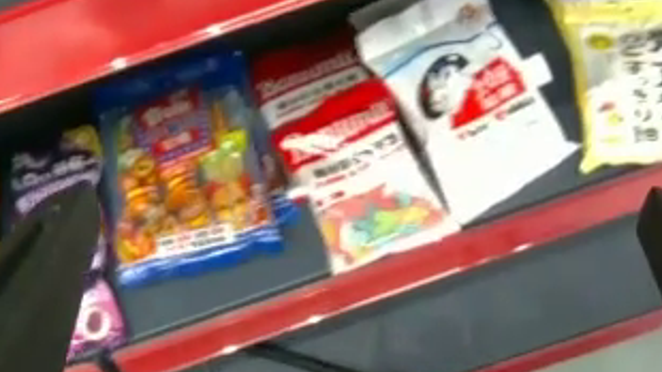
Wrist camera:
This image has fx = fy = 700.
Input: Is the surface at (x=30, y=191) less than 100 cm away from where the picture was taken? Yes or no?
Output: Yes.
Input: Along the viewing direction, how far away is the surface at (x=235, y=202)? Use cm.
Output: 67.0 cm.
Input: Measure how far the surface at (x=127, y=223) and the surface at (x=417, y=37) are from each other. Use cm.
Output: 33.8 cm.
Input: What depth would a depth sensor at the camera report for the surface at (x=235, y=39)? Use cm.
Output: 76.6 cm.
